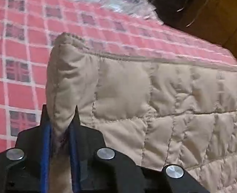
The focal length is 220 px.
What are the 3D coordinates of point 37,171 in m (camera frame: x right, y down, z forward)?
(-0.027, 0.027, 0.073)

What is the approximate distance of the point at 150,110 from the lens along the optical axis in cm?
18.4

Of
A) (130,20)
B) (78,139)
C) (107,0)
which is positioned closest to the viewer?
(78,139)

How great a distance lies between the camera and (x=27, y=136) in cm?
9.1

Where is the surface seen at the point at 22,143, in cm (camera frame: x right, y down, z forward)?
(-3.8, 2.1, 8.6)

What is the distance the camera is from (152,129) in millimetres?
190

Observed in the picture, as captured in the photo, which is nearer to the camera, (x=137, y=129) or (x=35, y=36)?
(x=137, y=129)

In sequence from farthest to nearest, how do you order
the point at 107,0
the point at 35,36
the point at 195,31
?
the point at 195,31 → the point at 107,0 → the point at 35,36

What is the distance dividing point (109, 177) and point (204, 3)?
7.820ft

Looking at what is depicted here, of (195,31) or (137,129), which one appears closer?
(137,129)

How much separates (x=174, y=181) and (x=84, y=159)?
0.115 ft

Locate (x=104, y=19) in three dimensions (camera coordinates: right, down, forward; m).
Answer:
(-0.032, -0.204, 0.577)

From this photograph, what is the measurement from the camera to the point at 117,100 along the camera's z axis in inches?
6.49

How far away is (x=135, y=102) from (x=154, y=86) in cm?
2.2

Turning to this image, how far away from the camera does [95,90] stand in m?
0.155

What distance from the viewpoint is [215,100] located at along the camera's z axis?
23.1cm

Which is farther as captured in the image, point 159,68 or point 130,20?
point 130,20

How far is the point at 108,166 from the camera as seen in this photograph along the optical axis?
0.262ft

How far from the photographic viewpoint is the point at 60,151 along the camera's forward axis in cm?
11.3

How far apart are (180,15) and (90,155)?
8.352 ft

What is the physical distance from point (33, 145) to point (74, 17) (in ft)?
1.597

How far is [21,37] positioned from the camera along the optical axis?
0.404 metres

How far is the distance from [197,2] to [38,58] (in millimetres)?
2210
